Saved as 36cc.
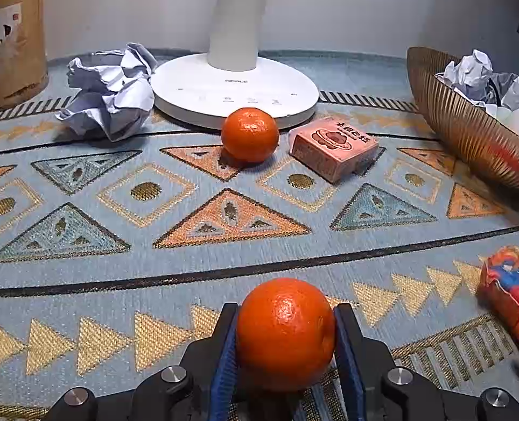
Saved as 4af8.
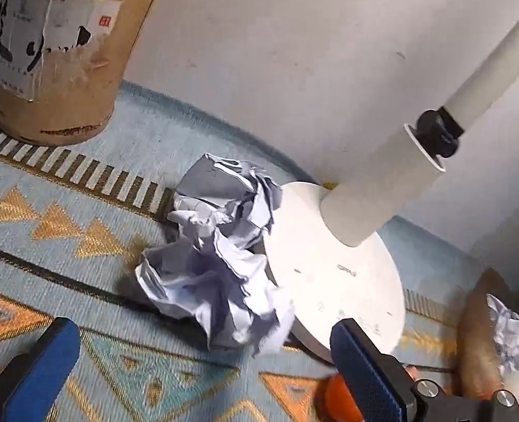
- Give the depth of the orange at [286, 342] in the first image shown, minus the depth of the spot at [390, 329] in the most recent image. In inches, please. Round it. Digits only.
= -5
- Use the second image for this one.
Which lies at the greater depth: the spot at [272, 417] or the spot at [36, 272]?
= spot at [272, 417]
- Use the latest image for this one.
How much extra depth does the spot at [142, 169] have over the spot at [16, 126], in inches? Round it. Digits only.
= 2
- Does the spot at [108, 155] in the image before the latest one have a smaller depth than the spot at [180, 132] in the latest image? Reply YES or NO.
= YES
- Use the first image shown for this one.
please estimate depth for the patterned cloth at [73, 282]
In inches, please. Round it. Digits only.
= 6
